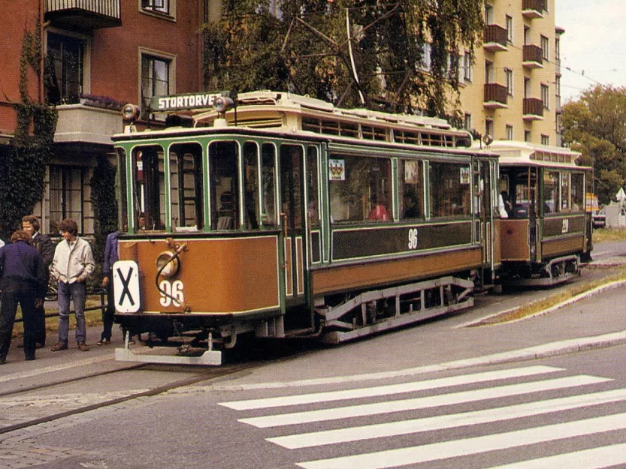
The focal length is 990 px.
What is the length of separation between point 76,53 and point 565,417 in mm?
19430

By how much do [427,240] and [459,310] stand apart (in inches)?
106

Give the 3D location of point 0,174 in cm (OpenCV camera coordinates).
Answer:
(-710, -137, 2260)

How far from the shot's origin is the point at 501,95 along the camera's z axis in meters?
51.3

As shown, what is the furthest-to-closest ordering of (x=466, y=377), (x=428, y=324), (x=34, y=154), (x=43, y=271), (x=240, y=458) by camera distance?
1. (x=34, y=154)
2. (x=428, y=324)
3. (x=43, y=271)
4. (x=466, y=377)
5. (x=240, y=458)

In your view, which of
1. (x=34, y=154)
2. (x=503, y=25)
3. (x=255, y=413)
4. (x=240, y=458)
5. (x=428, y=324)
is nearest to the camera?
(x=240, y=458)

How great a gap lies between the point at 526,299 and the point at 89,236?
11.4m

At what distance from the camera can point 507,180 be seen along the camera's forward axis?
72.8 feet

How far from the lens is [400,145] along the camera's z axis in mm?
15671

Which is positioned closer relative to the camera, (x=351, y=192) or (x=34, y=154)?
(x=351, y=192)

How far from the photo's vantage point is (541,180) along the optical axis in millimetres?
22404

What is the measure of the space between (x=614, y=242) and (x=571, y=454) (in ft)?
138

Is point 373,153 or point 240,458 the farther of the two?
point 373,153

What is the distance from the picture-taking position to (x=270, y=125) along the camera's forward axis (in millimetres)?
13375

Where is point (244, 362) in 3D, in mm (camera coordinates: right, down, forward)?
(-862, 1620, 12539)

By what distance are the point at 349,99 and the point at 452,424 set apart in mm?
17106

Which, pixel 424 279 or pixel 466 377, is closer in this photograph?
pixel 466 377

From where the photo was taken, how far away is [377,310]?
51.3ft

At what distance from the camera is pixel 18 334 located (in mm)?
15846

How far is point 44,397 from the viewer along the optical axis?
410 inches

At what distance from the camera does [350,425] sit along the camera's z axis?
851cm

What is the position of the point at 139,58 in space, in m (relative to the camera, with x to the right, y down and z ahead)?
(-4.76, -4.84, 27.27)

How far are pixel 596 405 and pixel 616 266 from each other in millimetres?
20037
